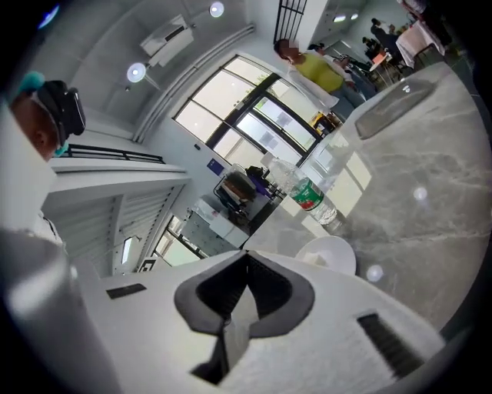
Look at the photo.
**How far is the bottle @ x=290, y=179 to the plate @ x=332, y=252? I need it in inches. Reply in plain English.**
Approximately 7.2 in.

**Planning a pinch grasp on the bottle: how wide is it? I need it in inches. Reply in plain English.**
I'd estimate 2.3 in.

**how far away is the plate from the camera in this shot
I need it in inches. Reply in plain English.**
It's roughly 7.7 in from the lens.

